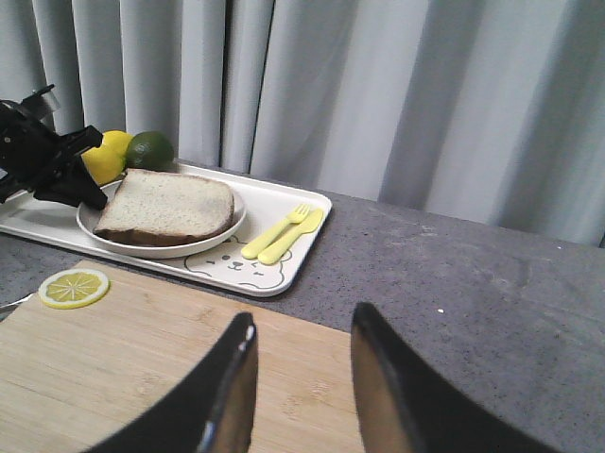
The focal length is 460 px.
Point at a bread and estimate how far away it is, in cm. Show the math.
Position in the image: (161, 209)
Opposite edges: (108, 203), (232, 217)
Size in the image = sqrt((232 - 108)^2 + (217 - 203)^2) = 125 px
Real size ≈ 13.9 cm
Distance = focal length * real size / size in the image = 460 * 13.9 / 125 = 51.2 cm
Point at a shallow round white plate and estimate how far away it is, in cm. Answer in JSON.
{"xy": [87, 216], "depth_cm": 54.2}
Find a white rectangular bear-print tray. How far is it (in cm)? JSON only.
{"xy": [47, 222], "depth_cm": 56.5}
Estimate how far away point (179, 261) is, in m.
0.518
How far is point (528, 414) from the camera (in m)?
0.384
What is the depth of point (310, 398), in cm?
35.3
